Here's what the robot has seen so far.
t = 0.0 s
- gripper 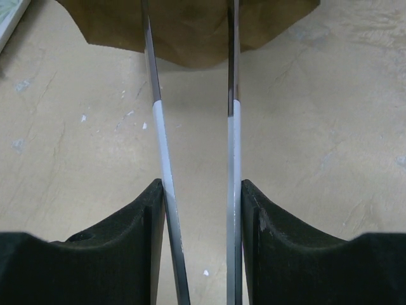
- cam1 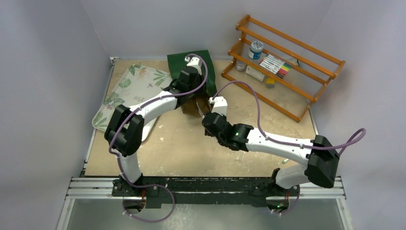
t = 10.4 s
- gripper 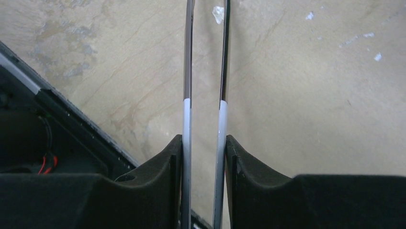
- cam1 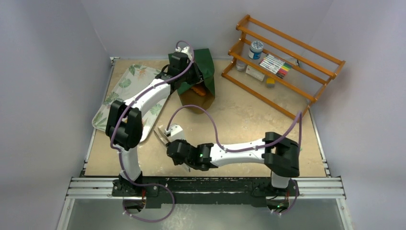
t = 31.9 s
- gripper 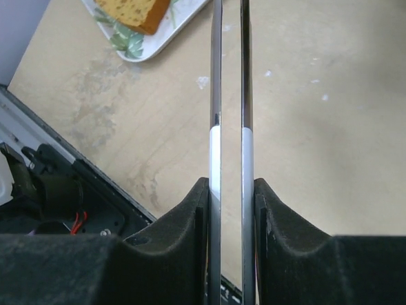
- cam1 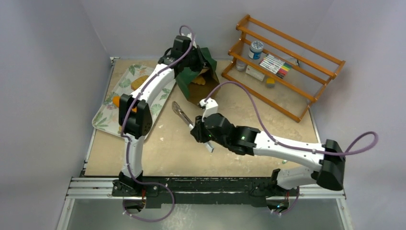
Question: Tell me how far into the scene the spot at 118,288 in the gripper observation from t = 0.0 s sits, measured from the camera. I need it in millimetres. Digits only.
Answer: 68

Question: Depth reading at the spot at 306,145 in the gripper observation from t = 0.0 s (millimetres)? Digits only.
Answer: 272

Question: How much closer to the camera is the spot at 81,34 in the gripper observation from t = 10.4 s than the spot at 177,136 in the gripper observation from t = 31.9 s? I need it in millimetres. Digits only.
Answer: 153

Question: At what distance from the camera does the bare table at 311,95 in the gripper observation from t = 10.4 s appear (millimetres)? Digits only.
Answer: 196

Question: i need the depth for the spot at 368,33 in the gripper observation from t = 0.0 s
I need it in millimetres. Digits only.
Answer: 271

